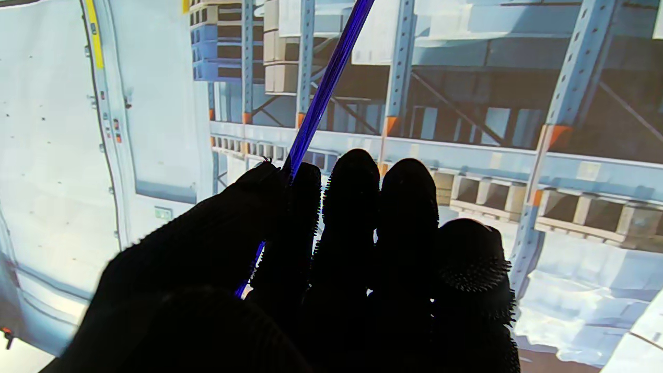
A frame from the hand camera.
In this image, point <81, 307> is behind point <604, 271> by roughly 345 mm.
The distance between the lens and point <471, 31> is 404 mm.
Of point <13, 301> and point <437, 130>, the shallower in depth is point <437, 130>.
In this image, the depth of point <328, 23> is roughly 441 mm.
